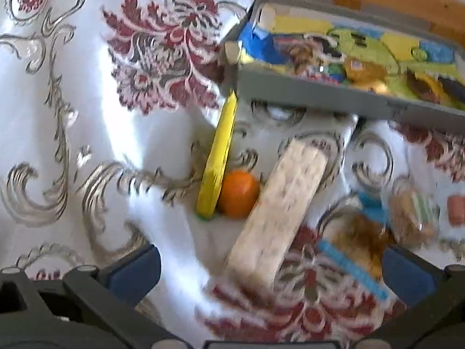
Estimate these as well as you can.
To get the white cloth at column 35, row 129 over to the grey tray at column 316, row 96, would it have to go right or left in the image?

Right

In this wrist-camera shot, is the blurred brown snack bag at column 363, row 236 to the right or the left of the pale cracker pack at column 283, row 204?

Right

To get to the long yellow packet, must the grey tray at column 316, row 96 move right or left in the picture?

Left

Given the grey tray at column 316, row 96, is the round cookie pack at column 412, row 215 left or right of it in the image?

Right

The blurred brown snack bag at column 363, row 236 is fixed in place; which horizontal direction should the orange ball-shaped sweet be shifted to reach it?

Right

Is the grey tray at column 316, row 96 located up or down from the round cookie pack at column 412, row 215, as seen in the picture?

Up

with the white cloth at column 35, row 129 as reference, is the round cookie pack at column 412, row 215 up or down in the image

Down

